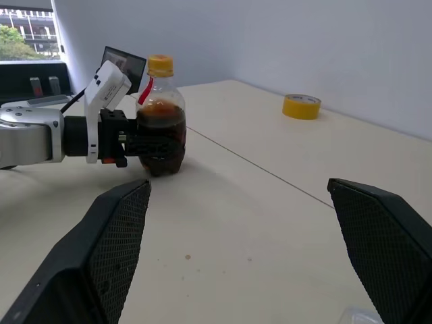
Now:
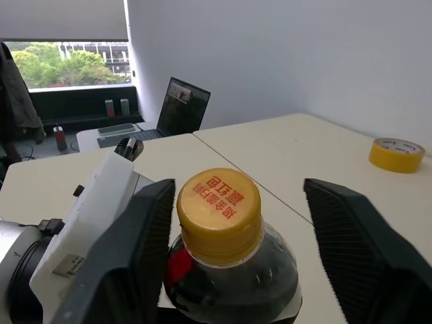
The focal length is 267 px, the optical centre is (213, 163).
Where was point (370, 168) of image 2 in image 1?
[283, 117]
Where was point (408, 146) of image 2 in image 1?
[310, 100]
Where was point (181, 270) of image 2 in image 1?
moved
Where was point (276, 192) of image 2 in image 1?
[206, 134]
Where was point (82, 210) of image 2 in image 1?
moved
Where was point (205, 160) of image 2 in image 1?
hidden
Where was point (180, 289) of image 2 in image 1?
moved
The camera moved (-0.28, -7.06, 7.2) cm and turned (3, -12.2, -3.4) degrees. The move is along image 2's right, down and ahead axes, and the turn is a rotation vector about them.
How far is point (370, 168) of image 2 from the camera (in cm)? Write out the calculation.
Same point in image 1: (283, 117)
Lens distortion: small
With the camera's turn undone = (283, 117) rotated by (-3, 12.2, 3.4) degrees = (350, 134)
Disparity in y = 134 − 168 = -34 px
Pixels from centre = 134 − 163 = -29 px
Depth = (focal length × move down − pixels from centre × move ahead) / disparity = (267 × (-7.06) − (-29) × 7.2) / (-34) = (-1885.02 − (-208.8)) / (-34) = -1676.22 / (-34) = 49.3 cm
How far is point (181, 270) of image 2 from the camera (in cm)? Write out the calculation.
Same point in image 1: it moved, so can't triangulate
Depth ≈ 9.2 cm
